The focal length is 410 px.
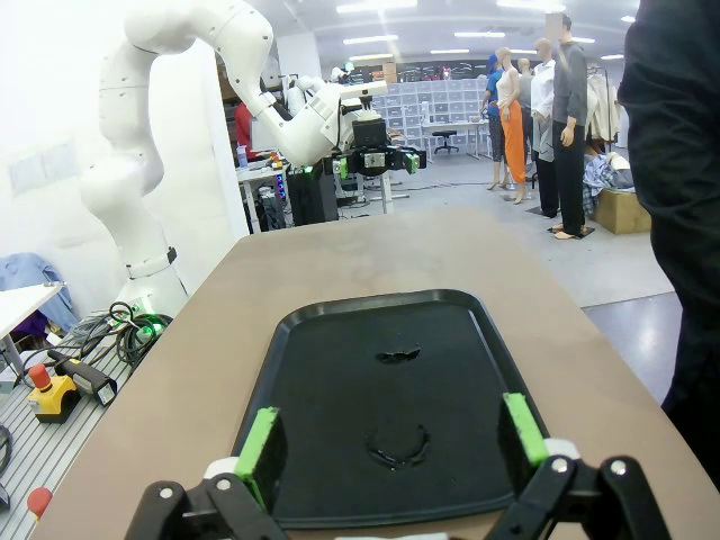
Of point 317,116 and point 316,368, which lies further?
point 317,116

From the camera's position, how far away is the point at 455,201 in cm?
406.9

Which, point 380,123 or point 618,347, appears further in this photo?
point 618,347

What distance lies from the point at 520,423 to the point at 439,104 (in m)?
6.046

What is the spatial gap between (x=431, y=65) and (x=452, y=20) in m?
0.799

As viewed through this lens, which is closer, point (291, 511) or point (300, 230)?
point (291, 511)

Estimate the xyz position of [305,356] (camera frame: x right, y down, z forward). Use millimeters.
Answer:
(-66, 86, 464)

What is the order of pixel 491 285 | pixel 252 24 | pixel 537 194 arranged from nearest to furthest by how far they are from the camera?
pixel 491 285 → pixel 252 24 → pixel 537 194

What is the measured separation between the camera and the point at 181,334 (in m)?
0.549

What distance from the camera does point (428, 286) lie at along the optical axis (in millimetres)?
587

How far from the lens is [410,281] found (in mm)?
606

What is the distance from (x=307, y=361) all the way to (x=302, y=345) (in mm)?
35

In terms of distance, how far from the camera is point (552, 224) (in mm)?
3335

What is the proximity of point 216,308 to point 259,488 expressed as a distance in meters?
0.548

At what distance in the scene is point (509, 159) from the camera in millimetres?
3877

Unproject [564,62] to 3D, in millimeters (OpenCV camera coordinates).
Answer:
(1504, -1640, 2399)

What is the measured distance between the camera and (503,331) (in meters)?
0.454

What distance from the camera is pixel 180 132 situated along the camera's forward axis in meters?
1.614

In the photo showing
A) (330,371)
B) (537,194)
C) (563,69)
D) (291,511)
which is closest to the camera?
(291,511)

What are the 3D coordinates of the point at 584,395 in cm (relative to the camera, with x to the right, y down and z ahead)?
(21.4, 10.8, 33.4)

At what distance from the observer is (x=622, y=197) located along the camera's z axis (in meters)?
2.848

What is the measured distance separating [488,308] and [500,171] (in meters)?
4.391

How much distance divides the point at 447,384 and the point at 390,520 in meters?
0.164
